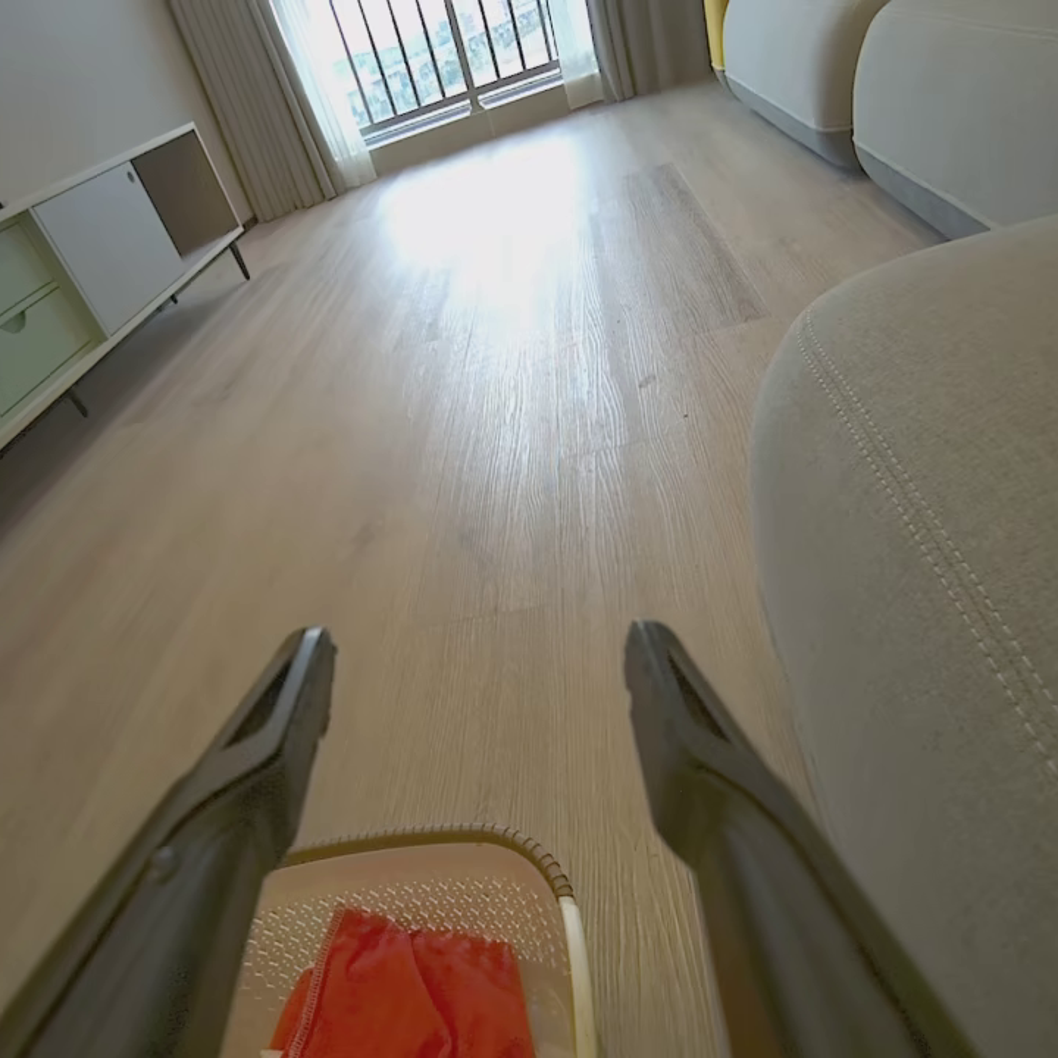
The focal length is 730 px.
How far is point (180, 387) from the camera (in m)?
1.823
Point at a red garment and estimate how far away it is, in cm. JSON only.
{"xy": [418, 997], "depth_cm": 44.9}
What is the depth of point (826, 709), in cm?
38.2
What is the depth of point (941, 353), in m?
0.336
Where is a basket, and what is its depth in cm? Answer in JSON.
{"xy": [469, 879], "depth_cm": 43.5}
